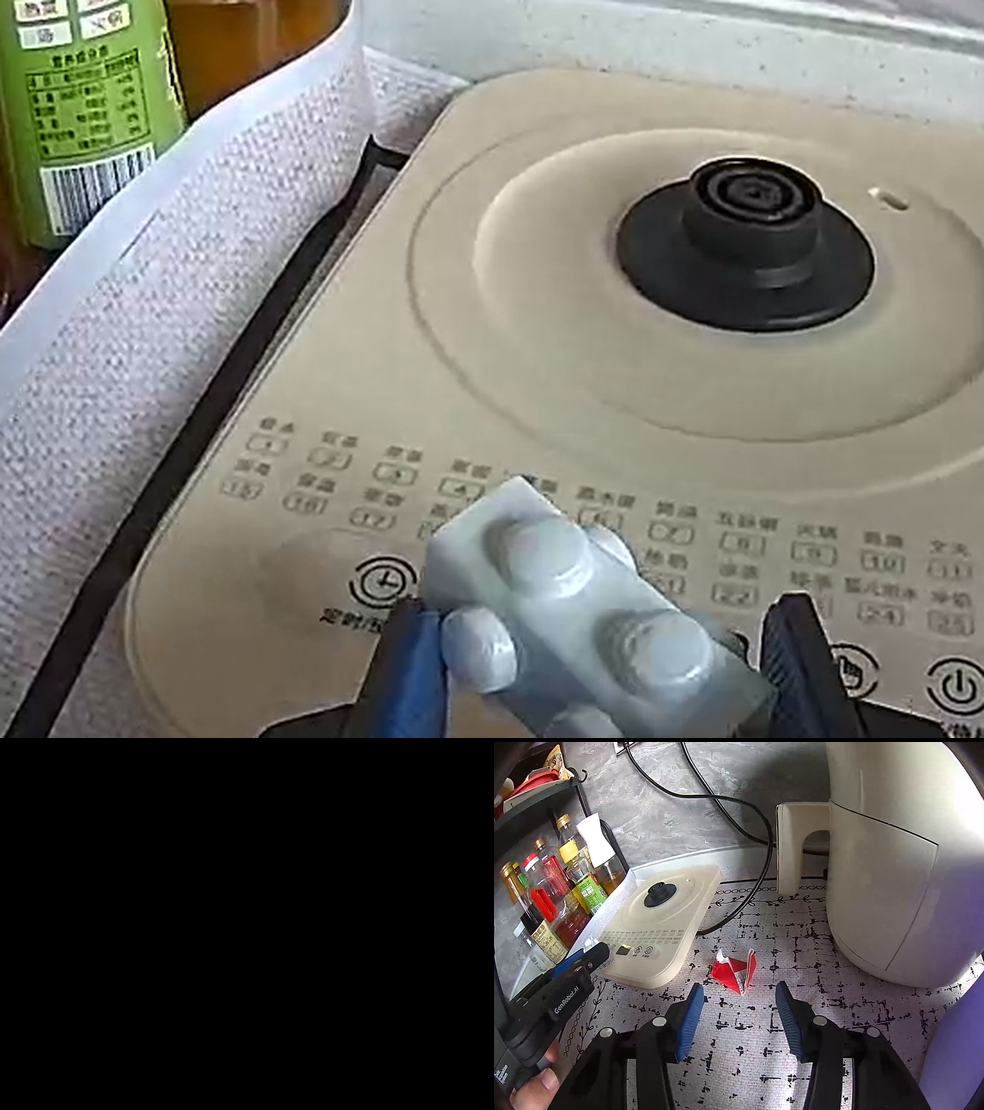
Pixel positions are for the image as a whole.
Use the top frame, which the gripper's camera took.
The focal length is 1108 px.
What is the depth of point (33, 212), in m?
0.23
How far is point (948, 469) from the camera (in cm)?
19.3
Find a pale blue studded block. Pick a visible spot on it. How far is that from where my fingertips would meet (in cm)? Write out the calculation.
Where the fingertips would meet: pixel (590, 640), depth ≈ 13.1 cm
Pale blue studded block: pixel (586, 647), depth ≈ 11.3 cm
Ahead = object depth − fingertip depth = 11.3 − 13.1 = -1.8 cm
Right of the fingertips ≈ 0.0 cm
Down from the fingertips ≈ -0.4 cm
Distance = √(ahead² + right² + down²) = √((-1.8)² + 0.0² + (-0.4)²) = 1.8 cm
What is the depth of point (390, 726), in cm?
9.7
